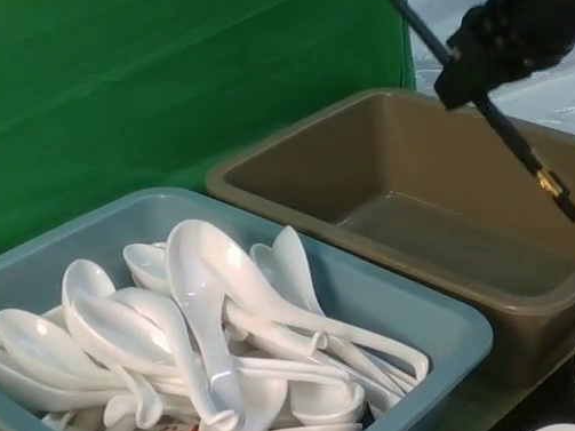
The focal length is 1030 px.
distance from camera to the spot at x=271, y=223? In cm, please.

70.5 centimetres

Looking at this photo, what's the depth of the spot at x=342, y=85? In cm, please.

90.6 centimetres

Need the closer of the spot at x=182, y=348 and the spot at x=332, y=52 to the camera.

the spot at x=182, y=348

